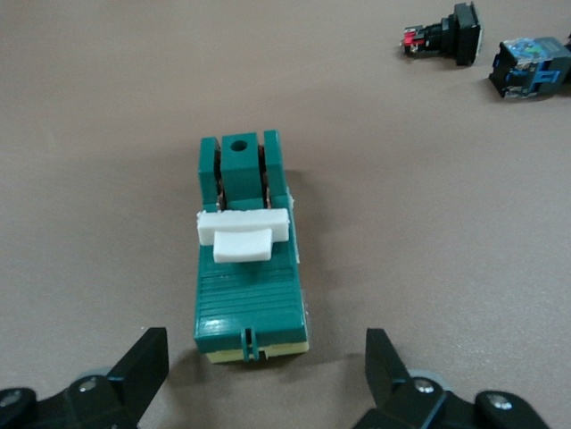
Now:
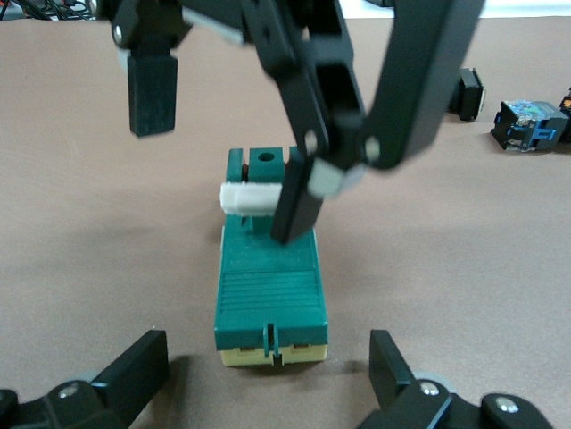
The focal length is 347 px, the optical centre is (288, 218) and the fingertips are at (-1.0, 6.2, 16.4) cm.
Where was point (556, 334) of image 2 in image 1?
[555, 317]
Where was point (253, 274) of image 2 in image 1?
[231, 276]
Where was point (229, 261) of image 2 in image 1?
[206, 264]
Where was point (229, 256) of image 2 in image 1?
[206, 258]
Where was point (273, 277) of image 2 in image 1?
[250, 278]
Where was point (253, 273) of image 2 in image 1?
[230, 275]
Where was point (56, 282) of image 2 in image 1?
[49, 289]
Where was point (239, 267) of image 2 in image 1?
[216, 270]
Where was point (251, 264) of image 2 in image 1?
[227, 266]
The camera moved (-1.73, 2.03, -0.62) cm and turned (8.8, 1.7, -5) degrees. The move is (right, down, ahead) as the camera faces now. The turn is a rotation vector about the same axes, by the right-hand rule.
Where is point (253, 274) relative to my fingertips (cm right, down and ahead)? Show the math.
In image 1: (231, 276)
Lens distortion: small
With the camera's turn undone = (231, 276) rotated by (-8.8, -1.7, 5) degrees = (211, 327)
Parallax in y = 327 - 274 = 53 px
Pixels from centre = 327 - 218 = 109 px
Depth = (focal length * move down - pixels from centre * move ahead) / parallax = (347 * 2.03 - 109 * (-0.62)) / 53 = (704.41 - (-67.58)) / 53 = 771.99 / 53 = 14.6 cm
Right of the camera = (x - centre x) * depth / focal length = (253 - 288) * 14.6 / 347 = -1.5 cm
Down from the camera = (y - centre y) * depth / focal length = (274 - 218) * 14.6 / 347 = 2.4 cm
Offset = (right, down, depth) - fingertips = (-1.5, 2.4, 14.6) - (-1.0, 6.2, 16.4) = (-0.5, -3.8, -1.8) cm
Would the fingertips close on that exact spot? no
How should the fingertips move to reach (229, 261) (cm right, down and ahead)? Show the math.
In image 1: (206, 264)
Lens distortion: small
With the camera's turn undone = (206, 264) rotated by (-8.8, -1.7, 5) degrees = (186, 312)
Parallax in y = 312 - 261 = 51 px
Pixels from centre = 312 - 218 = 94 px
Depth = (focal length * move down - pixels from centre * move ahead) / parallax = (347 * 2.03 - 94 * (-0.62)) / 51 = (704.41 - (-58.28)) / 51 = 762.69 / 51 = 15.0 cm
Right of the camera = (x - centre x) * depth / focal length = (229 - 288) * 15.0 / 347 = -2.6 cm
Down from the camera = (y - centre y) * depth / focal length = (261 - 218) * 15.0 / 347 = 1.9 cm
Offset = (right, down, depth) - fingertips = (-2.6, 1.9, 15.0) - (-1.0, 6.2, 16.4) = (-1.6, -4.3, -1.4) cm
Would the fingertips close on that exact spot? no
